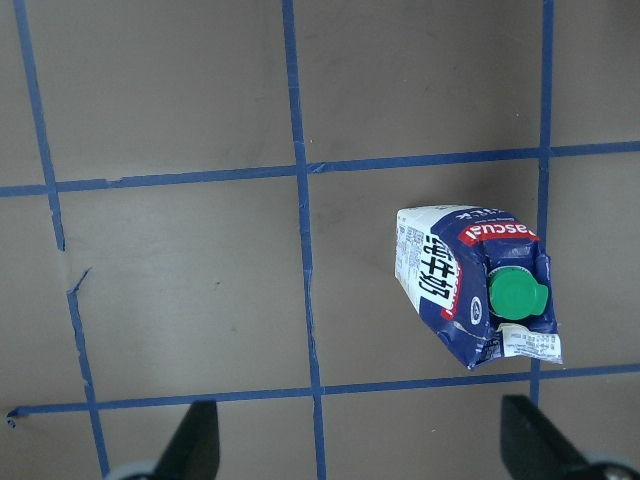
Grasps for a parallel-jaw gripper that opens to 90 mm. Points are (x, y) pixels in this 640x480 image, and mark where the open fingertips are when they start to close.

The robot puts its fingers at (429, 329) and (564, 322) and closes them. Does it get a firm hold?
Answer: Yes

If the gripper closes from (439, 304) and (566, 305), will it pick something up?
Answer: Yes

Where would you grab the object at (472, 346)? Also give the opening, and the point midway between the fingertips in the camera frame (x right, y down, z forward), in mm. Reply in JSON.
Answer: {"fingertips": [[437, 347], [557, 281]], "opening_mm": 88, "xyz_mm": [114, 49, 304]}

